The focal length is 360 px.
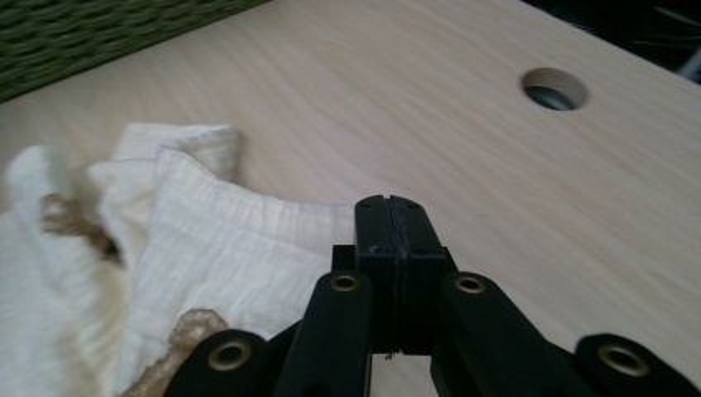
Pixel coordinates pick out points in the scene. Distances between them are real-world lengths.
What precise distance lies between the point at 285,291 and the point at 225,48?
22.6 cm

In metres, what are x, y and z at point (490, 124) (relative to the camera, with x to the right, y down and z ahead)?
(0.097, -0.051, 0.248)

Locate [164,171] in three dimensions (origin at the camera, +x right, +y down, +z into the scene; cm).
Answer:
(-10.8, -1.6, 20.9)

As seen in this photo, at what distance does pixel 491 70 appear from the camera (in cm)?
27.9

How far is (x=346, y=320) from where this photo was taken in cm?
6.1

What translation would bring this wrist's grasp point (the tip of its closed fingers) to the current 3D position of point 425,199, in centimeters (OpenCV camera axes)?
(3.6, -0.6, 10.3)

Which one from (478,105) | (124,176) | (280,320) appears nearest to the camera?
(280,320)

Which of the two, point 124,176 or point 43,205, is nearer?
point 43,205

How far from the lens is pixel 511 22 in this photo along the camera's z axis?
313 millimetres

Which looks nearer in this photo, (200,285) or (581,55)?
(200,285)

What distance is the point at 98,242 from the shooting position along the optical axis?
0.202 metres

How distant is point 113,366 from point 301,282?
0.096 m

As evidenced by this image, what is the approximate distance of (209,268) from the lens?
179 millimetres

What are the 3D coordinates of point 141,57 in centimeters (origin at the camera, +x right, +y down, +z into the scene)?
(-17.4, -11.8, 29.8)

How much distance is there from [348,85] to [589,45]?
20.4 centimetres

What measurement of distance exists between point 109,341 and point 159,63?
219mm

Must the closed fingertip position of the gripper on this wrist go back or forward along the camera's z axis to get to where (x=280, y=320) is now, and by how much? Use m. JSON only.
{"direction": "forward", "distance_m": 0.053}

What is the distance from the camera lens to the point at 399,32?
30.8 cm

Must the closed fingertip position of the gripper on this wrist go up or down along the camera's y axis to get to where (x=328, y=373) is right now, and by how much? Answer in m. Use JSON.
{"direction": "down", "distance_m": 0.018}

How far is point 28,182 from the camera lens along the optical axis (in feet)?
0.659

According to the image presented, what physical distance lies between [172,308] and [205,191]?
6.3 cm

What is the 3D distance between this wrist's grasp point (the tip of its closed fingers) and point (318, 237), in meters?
0.079

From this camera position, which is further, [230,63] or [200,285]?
[230,63]

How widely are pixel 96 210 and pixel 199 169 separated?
7.0 centimetres

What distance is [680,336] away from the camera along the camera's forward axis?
0.170 m

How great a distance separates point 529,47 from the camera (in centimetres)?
29.3

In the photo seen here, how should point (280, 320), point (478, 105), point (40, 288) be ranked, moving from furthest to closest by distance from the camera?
point (478, 105) > point (40, 288) > point (280, 320)
